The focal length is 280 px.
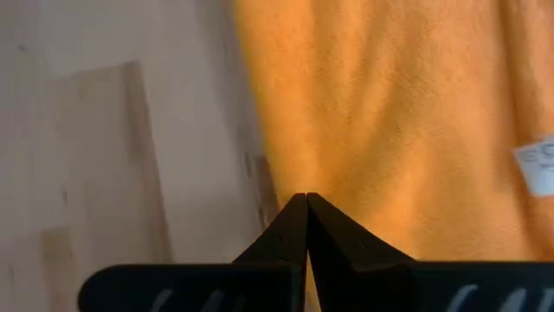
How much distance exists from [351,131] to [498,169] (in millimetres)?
62

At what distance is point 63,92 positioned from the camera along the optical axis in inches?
4.92

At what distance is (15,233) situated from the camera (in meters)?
0.12

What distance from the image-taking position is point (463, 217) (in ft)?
0.37

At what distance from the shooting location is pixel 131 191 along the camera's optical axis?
0.395 ft

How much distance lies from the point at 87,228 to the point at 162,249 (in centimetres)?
3.4

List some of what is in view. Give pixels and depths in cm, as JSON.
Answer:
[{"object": "white label", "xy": [539, 163], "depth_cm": 11.4}]

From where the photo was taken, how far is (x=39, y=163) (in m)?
0.12

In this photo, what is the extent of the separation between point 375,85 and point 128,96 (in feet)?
0.35

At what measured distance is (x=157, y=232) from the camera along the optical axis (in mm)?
119

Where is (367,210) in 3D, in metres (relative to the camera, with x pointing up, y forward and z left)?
(-0.021, 0.111, -0.033)

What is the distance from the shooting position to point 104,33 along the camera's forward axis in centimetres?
12.7

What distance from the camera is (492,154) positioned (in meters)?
0.12

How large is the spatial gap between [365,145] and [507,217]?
65 mm

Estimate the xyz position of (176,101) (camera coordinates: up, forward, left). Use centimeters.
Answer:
(2.4, 12.3, 4.7)
